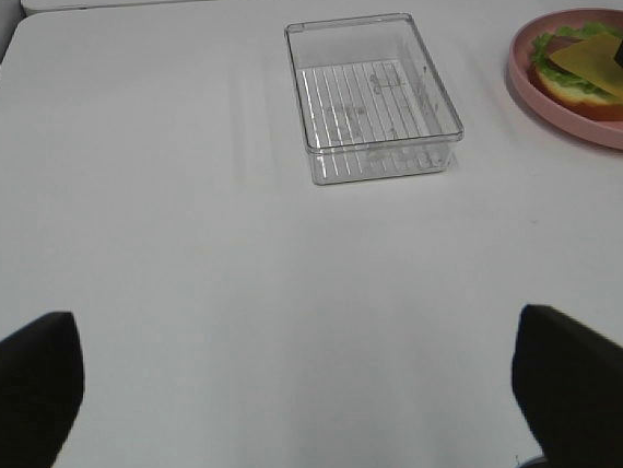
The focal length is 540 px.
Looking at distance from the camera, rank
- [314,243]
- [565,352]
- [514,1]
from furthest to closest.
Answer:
[514,1] > [314,243] > [565,352]

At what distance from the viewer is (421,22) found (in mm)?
634

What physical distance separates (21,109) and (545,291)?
1.703ft

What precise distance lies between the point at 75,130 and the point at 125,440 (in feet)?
1.029

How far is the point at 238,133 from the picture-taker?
0.521 metres

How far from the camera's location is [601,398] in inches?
3.72

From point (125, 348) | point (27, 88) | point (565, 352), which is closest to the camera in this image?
point (565, 352)

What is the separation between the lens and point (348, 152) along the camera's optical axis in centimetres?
44.8

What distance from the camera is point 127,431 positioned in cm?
35.2

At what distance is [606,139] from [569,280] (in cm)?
15.4

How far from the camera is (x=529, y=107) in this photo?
1.767 ft

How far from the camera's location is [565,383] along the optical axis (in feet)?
0.344

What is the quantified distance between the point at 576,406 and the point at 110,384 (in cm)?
33.4

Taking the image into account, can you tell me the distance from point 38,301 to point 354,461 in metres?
0.258

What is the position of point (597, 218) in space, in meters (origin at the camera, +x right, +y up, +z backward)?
(0.235, 0.014, -0.454)

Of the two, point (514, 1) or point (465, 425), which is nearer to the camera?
point (465, 425)

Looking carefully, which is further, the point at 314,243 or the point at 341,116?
the point at 341,116

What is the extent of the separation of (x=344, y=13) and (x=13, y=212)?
0.430 m

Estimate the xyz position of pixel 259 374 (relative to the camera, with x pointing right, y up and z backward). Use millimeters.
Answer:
(-36, -96, -374)

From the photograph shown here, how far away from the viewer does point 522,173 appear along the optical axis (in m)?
0.485

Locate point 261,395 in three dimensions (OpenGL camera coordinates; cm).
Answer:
(-3.3, -10.7, -36.5)

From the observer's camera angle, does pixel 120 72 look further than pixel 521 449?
Yes

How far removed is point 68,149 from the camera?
51.0 cm
